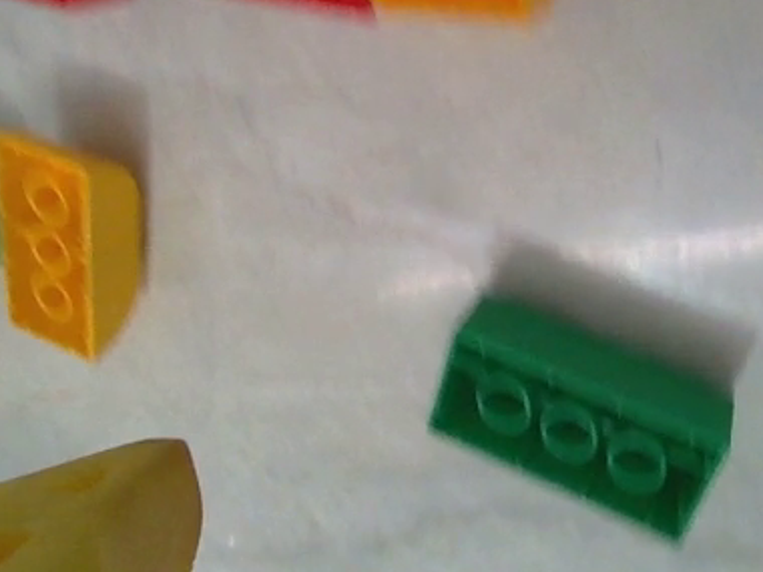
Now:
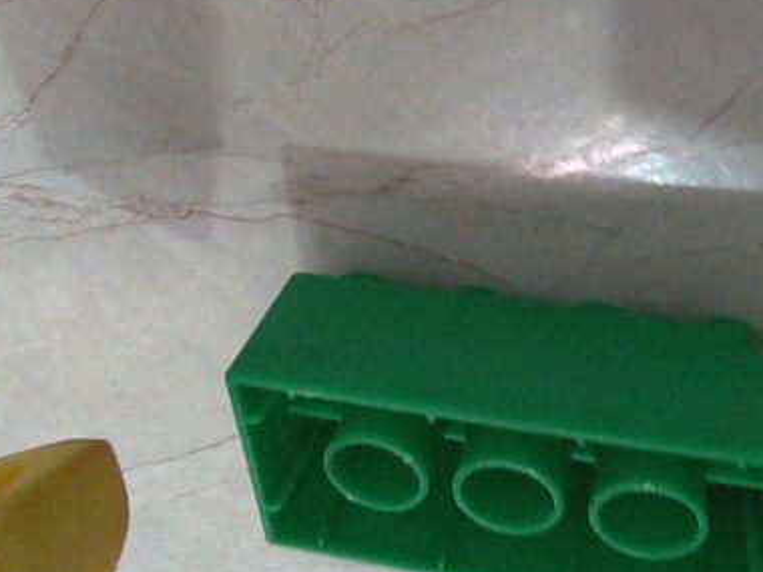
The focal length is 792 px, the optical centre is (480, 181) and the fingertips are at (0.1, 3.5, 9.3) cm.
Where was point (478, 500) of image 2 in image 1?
[554, 438]
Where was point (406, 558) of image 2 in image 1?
[502, 452]
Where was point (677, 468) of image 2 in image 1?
[657, 439]
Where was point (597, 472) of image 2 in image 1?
[618, 434]
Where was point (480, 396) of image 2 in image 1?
[573, 367]
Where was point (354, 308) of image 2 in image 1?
[518, 316]
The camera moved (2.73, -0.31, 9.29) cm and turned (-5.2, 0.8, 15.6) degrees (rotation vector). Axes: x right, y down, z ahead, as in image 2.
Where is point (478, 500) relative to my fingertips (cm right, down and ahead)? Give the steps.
In image 1: (554, 438)
Lens distortion: small
Corrected for the turn = (554, 438) rotated by (5.2, -0.8, -15.6) degrees = (597, 334)
Parallax in y = 334 − 500 = -166 px
Pixels from centre = 334 − 181 = 153 px
Depth = (focal length × move down − pixels from centre × move ahead) ÷ parallax = (792 × (-0.31) − 153 × 9.29) ÷ (-166) = (-245.52 − 1421.37) ÷ (-166) = -1666.89 ÷ (-166) = 10.0 cm
Right of the camera = (x − centre x) × depth ÷ focal length = (478 − 480) × 10.0 ÷ 792 = 0.0 cm
Down from the camera = (y − centre y) × depth ÷ focal length = (500 − 181) × 10.0 ÷ 792 = 4.0 cm
Offset = (right, down, depth) − fingertips = (0.0, 4.0, 10.0) − (0.1, 3.5, 9.3) = (-0.1, 0.5, 0.7) cm
Between the fingers? yes
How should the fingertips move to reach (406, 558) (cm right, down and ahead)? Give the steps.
In image 1: (502, 452)
Lens distortion: small
Corrected for the turn = (502, 452) rotated by (5.2, -0.8, -15.6) degrees = (551, 361)
Parallax in y = 361 − 558 = -197 px
Pixels from centre = 361 − 181 = 180 px
Depth = (focal length × move down − pixels from centre × move ahead) ÷ parallax = (792 × (-0.31) − 180 × 9.29) ÷ (-197) = (-245.52 − 1672.2) ÷ (-197) = -1917.72 ÷ (-197) = 9.7 cm
Right of the camera = (x − centre x) × depth ÷ focal length = (406 − 480) × 9.7 ÷ 792 = -0.9 cm
Down from the camera = (y − centre y) × depth ÷ focal length = (558 − 181) × 9.7 ÷ 792 = 4.6 cm
Offset = (right, down, depth) − fingertips = (-0.9, 4.6, 9.7) − (0.1, 3.5, 9.3) = (-1.0, 1.1, 0.4) cm
Between the fingers? maybe
